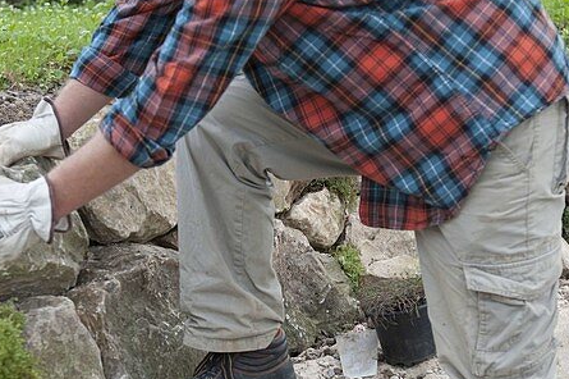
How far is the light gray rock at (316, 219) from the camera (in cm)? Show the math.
Endpoints: (294, 203), (338, 241)
Physical size ≈ 22.1 cm
Size in pixels = √((338 − 294)² + (241 − 203)²) = 58 px
Focal length ≈ 1220 px
Depth = focal length × physical size ÷ size in pixels = 1220 × 22.1 ÷ 58 = 464.9 cm
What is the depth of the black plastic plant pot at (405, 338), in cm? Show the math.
Endpoints: (396, 308), (412, 367)
Physical size ≈ 19.7 cm
Size in pixels = √((412 − 396)² + (367 − 308)²) = 61 px
Depth = focal length × physical size ÷ size in pixels = 1220 × 19.7 ÷ 61 = 394.0 cm
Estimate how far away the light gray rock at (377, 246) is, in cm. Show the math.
Endpoints: (344, 243), (416, 244)
Physical size ≈ 28.1 cm
Size in pixels = √((416 − 344)² + (244 − 243)²) = 72 px
Depth = focal length × physical size ÷ size in pixels = 1220 × 28.1 ÷ 72 = 476.1 cm
